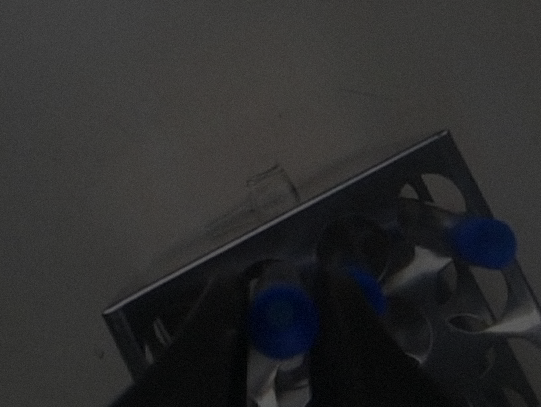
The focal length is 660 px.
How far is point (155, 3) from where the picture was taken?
26.3 cm
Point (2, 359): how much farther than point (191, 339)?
16.3 cm
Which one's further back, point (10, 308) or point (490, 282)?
point (10, 308)
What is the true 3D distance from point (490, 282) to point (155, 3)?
16.7 cm
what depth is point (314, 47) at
27.1 cm
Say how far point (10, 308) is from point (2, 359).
1.9 cm
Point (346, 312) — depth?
10.1 cm
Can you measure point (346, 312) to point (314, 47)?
18.8 cm
